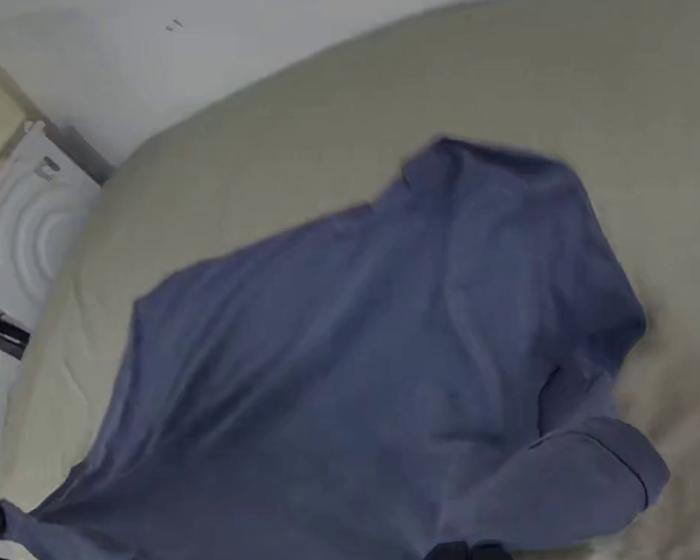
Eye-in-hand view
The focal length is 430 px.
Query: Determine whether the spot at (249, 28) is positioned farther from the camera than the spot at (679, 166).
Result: Yes.
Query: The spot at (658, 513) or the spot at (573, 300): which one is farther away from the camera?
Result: Comparing how far the spot at (658, 513) and the spot at (573, 300) are from the camera, the farther is the spot at (573, 300).
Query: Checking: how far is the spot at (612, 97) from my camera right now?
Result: Along the camera's viewing axis, the spot at (612, 97) is 40.1cm out.
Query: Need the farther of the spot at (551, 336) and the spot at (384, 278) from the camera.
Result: Of the pair the spot at (551, 336) and the spot at (384, 278), the one farther out is the spot at (384, 278).
